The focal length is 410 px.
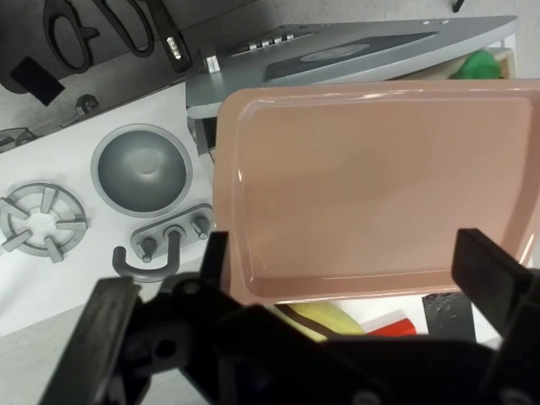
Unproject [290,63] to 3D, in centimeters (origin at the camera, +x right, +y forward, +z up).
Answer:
(1.7, 34.6, 11.7)

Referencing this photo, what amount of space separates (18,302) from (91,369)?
30.52 inches

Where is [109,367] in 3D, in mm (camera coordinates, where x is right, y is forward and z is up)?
(-34, 87, -35)

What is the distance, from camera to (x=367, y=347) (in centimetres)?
9.6

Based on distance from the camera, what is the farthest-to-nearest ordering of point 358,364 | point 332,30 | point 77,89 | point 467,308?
point 77,89, point 332,30, point 467,308, point 358,364

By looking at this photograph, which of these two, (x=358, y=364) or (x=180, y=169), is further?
(x=180, y=169)

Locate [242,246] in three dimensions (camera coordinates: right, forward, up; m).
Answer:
(-0.016, 0.249, -0.026)

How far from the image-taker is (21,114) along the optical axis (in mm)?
1029

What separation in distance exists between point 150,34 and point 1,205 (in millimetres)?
445

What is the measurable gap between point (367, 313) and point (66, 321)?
1182 millimetres

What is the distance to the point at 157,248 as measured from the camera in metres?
0.70

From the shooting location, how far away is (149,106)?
2.131ft

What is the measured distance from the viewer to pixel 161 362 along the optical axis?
0.373ft

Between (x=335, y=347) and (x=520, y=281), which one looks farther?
(x=520, y=281)

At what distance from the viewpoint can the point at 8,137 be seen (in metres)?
0.73

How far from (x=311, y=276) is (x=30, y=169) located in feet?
1.86

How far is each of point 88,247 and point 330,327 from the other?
52.9 centimetres

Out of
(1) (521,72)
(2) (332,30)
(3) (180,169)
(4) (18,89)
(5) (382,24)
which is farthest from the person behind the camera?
(1) (521,72)

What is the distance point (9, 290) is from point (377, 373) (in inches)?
31.56

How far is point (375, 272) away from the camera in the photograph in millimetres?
277

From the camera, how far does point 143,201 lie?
0.71m

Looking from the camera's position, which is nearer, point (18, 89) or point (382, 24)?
point (18, 89)

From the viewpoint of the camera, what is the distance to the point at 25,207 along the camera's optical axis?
26.09 inches
